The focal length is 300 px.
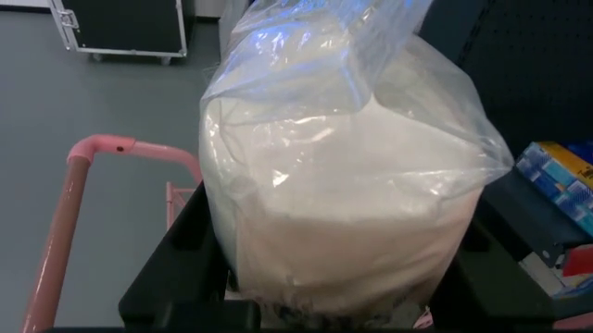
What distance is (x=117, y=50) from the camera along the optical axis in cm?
197.5

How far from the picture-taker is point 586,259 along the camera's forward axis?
1.243 feet

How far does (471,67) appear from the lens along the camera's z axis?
1.686 ft

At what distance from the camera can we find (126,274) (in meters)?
1.248
